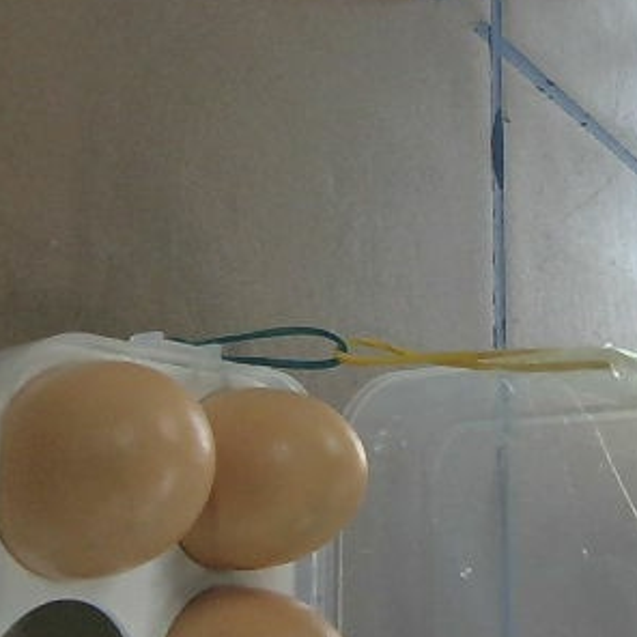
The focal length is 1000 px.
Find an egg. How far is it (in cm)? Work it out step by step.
Position in the image: (108, 459)
Edges: (104, 360), (104, 573)
Size in the image = 573 - 360 = 213 px
True size: about 4.2 cm
Distance from the camera = focal length * true size / size in the image = 1000 * 4.2 / 213 = 19.7 cm
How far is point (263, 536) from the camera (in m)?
0.229
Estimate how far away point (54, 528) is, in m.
0.187
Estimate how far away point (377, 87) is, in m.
0.388
